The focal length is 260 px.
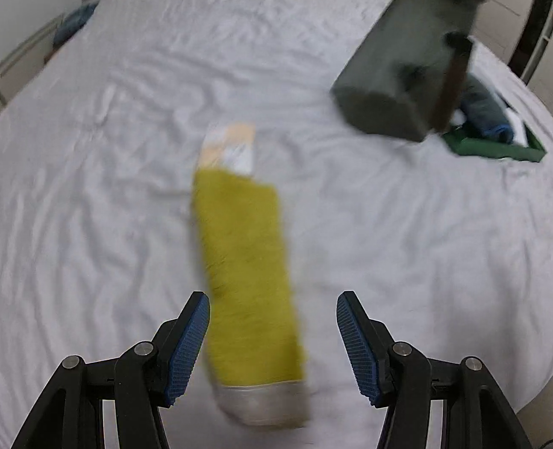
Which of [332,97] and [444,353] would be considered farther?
[332,97]

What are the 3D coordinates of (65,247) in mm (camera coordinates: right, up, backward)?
(-210, -21, -200)

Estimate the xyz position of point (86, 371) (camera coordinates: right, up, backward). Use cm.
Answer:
(-6.2, -4.8, -5.9)

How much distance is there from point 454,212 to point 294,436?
266 millimetres

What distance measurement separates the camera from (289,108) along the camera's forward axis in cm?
30.6

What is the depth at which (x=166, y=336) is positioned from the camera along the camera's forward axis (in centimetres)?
8.1

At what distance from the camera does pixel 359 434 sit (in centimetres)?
14.4

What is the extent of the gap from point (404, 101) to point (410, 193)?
0.109 meters

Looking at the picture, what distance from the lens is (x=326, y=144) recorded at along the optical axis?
27.7cm

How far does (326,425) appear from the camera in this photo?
14.8cm

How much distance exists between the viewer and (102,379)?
5.9cm

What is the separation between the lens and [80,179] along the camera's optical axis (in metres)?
0.239

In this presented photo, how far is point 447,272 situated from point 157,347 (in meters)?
0.244

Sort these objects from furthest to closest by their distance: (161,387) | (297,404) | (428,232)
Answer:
(428,232)
(297,404)
(161,387)

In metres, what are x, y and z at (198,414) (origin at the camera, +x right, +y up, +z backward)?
(-0.056, -0.137, -0.148)

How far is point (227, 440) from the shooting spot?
0.456ft

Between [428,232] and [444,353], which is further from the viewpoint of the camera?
[428,232]

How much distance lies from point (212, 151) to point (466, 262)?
0.902 feet

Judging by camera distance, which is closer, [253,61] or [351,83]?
[351,83]

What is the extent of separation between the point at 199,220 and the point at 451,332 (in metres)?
0.234

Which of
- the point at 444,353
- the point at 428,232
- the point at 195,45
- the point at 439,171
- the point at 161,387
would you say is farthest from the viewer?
the point at 195,45

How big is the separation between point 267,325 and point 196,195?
4.25 inches

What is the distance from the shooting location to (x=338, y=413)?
0.502 ft
